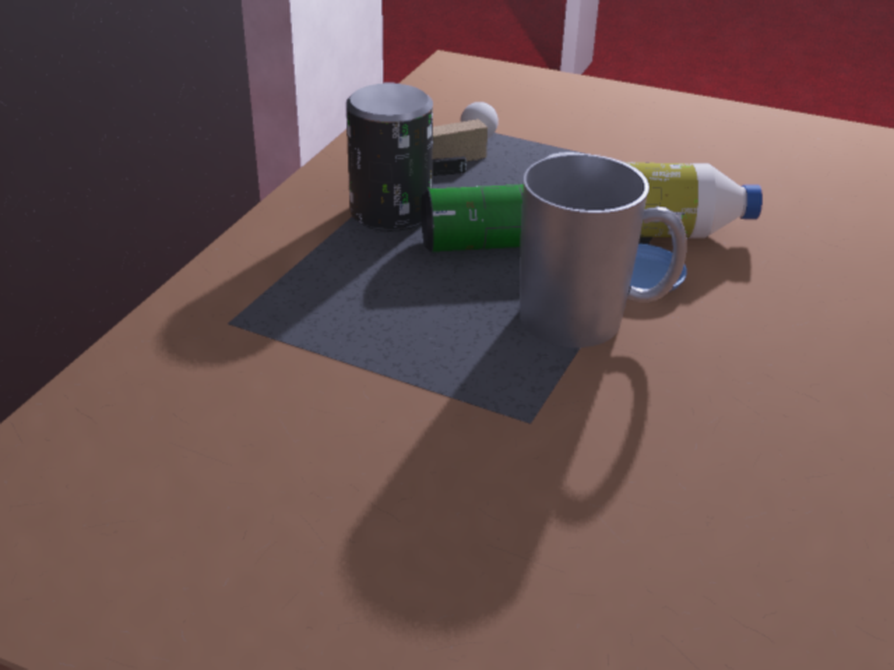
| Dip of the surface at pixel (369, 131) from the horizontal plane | 90° |
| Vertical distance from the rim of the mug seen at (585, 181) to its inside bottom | 11.3 centimetres |
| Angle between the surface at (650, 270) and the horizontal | 0° |
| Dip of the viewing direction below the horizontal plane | 36° |
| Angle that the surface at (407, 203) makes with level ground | 90° |
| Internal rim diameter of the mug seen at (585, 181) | 8.5 centimetres |
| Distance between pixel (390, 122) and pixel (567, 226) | 21.0 centimetres |
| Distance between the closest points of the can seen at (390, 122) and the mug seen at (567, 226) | 13.7 centimetres |
